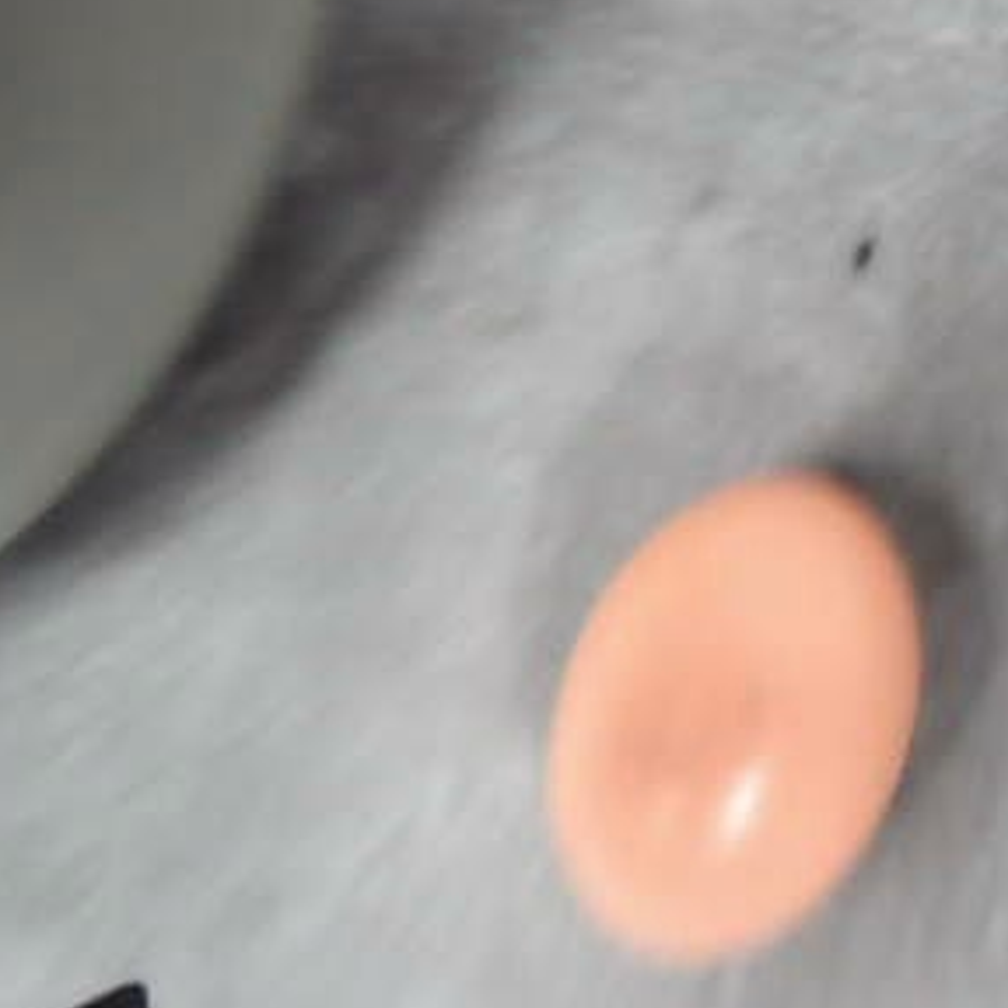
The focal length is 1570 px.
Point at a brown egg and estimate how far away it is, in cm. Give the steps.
Position in the image: (733, 729)
Opposite edges: (623, 942), (848, 491)
Size in pixels = √((848 - 623)² + (942 - 491)²) = 504 px
Actual size ≈ 6.1 cm
Distance from the camera = focal length · actual size / size in pixels = 1570 · 6.1 / 504 = 19.0 cm
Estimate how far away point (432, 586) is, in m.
0.225
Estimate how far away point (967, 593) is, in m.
0.213
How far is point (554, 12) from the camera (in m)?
0.228
